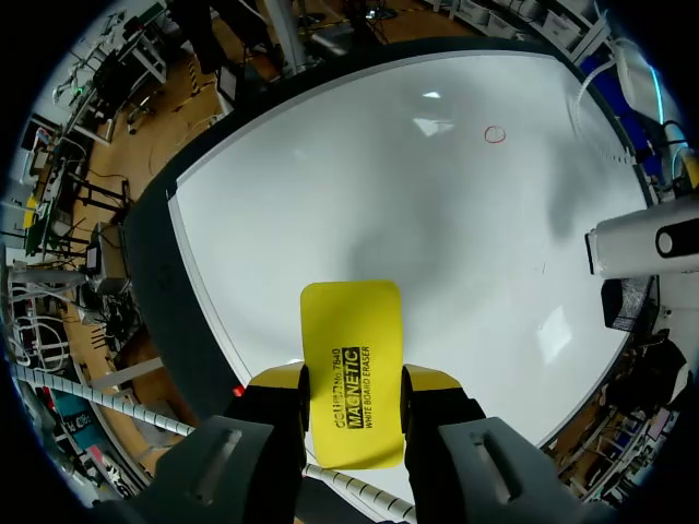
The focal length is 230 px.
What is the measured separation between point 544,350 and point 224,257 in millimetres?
370

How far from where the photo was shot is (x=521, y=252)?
19.5 centimetres

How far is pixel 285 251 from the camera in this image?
20.5 centimetres

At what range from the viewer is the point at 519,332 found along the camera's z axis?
0.191 metres

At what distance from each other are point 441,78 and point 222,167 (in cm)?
29.6

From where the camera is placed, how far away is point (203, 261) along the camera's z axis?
20.9 cm

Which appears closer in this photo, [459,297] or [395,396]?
[395,396]

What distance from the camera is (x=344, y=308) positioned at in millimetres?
103

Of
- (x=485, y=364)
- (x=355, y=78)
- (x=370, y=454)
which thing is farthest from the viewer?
(x=355, y=78)

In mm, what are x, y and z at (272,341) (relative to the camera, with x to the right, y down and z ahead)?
(-79, 70, 202)

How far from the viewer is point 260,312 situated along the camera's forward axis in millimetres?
204

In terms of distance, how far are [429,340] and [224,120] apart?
356 millimetres

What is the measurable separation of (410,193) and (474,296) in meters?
0.114

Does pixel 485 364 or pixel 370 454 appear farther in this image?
pixel 485 364

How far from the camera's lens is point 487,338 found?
19.3 centimetres

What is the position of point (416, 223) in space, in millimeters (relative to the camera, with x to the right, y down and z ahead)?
(56, -40, 201)

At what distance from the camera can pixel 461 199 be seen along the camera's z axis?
20.1 centimetres

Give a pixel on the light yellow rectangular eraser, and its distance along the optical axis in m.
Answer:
(350, 319), 0.102 m
